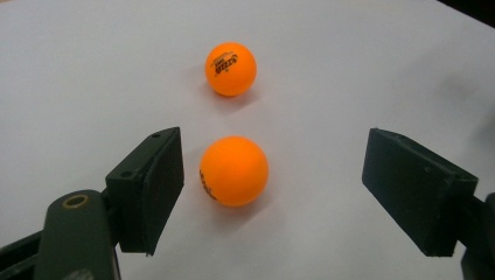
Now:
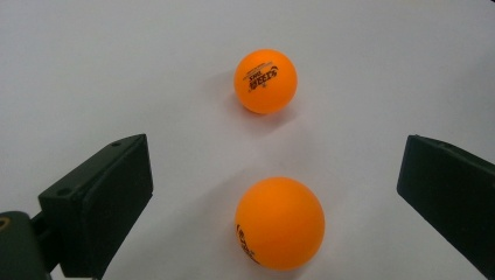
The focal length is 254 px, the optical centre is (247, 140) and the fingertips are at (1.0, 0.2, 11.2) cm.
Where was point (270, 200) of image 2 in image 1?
[224, 150]
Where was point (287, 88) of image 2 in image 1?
[247, 72]
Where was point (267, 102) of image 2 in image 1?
[231, 84]
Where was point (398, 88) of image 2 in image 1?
[350, 76]
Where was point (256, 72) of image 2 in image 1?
[220, 60]
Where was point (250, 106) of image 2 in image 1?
[218, 89]
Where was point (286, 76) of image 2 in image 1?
[246, 63]
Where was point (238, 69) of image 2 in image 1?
[207, 59]
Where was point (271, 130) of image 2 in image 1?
[237, 109]
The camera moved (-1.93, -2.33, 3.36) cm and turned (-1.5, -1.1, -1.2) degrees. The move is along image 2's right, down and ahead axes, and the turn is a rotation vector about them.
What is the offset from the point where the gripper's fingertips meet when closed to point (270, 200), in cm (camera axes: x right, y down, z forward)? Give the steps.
In image 1: (224, 150)
Lens distortion: small
Without the rotation = (224, 150) rotated by (1.5, 1.1, 1.2) degrees = (229, 143)
Parallax in y = 143 − 200 = -57 px
Pixels from centre = 143 − 140 = 3 px
Depth = (focal length × move down − pixels from centre × move ahead) / parallax = (254 × (-2.33) − 3 × 3.36) / (-57) = (-591.82 − 10.08) / (-57) = -601.9 / (-57) = 10.6 cm
Right of the camera = (x − centre x) × depth / focal length = (270 − 247) × 10.6 / 254 = 1.0 cm
Down from the camera = (y − centre y) × depth / focal length = (200 − 140) × 10.6 / 254 = 2.5 cm
From the fingertips = (right, down, depth) − fingertips = (1.0, 2.5, 10.6) − (1.0, 0.2, 11.2) = (0.0, 2.3, -0.6) cm
Between the fingers? no
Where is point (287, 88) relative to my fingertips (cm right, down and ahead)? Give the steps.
In image 1: (247, 72)
Lens distortion: small
Without the rotation = (247, 72) rotated by (1.5, 1.1, 1.2) degrees = (253, 65)
Parallax in x = 253 − 287 = -34 px
Pixels from centre = 253 − 247 = 6 px
Depth = (focal length × move right − pixels from centre × move ahead) / parallax = (254 × (-1.93) − 6 × 3.36) / (-34) = (-490.22 − 20.16) / (-34) = -510.38 / (-34) = 15.0 cm
Right of the camera = (x − centre x) × depth / focal length = (287 − 247) × 15.0 / 254 = 2.4 cm
Down from the camera = (y − centre y) × depth / focal length = (88 − 140) × 15.0 / 254 = -3.1 cm
From the fingertips = (right, down, depth) − fingertips = (2.4, -3.1, 15.0) − (1.0, 0.2, 11.2) = (1.4, -3.3, 3.8) cm
Between the fingers? no
